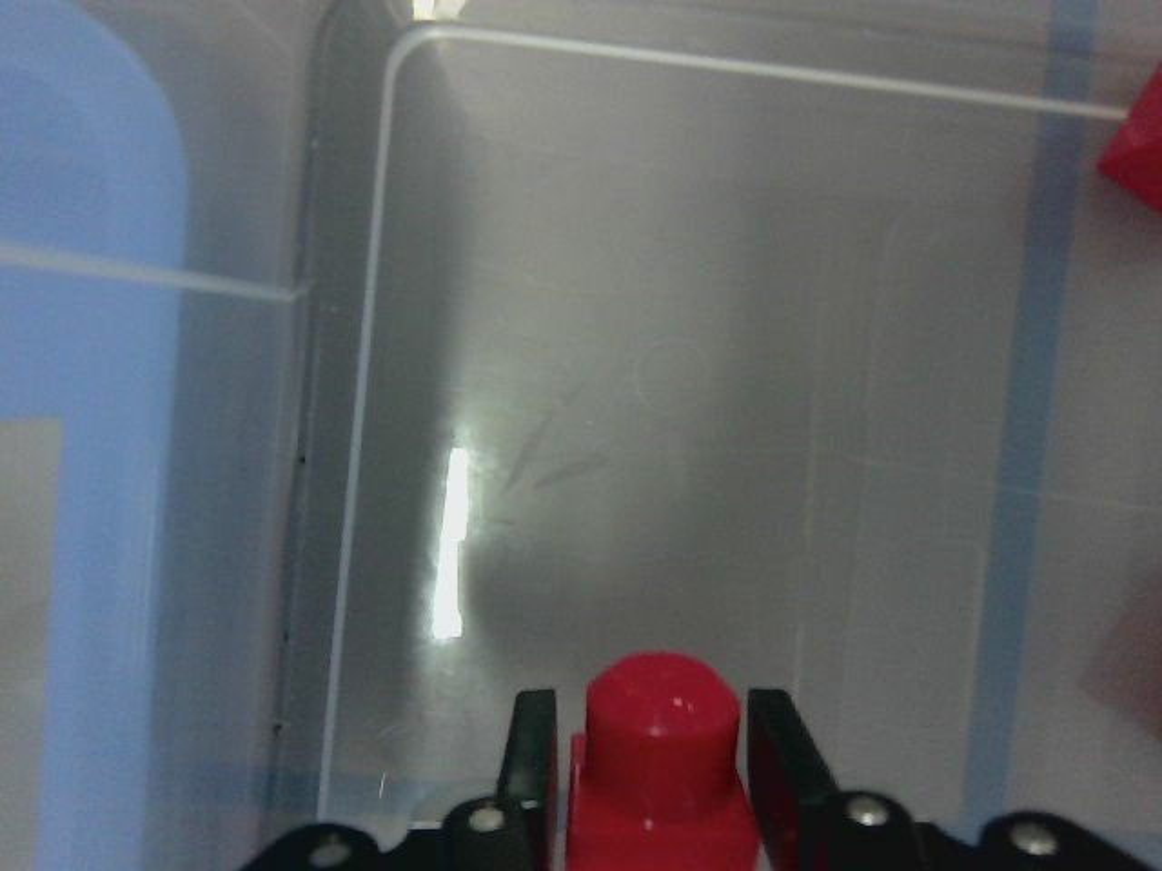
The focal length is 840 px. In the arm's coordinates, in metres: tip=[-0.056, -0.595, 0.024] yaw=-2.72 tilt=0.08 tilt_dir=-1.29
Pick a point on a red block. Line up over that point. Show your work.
Red block: pixel (656, 788)
Spot straight below the gripper: (651, 740)
Offset right in the image ~ -0.002 m
Offset up in the image ~ 0.006 m, after correcting for the viewing angle (in raw pixels, the point is below the landing spot)
Image right, in the arm's axes = (cos(yaw), sin(yaw)) = (cos(-2.72), sin(-2.72)) = (-0.912, -0.409)
Image up, in the arm's axes = (-sin(yaw), cos(yaw)) = (0.409, -0.912)
Move = offset right * image right + offset up * image up = -0.002 * (-0.912, -0.409) + 0.006 * (0.409, -0.912) = (0.004, -0.005) m
Goal = tip + move = (-0.056, -0.595) + (0.004, -0.005) = (-0.052, -0.600) m
Distance to move = sqrt(0.004**2 + (-0.005)**2) = 0.006 m
Lined up before the move (within 0.02 m)? 0.006 < 0.02, so yes
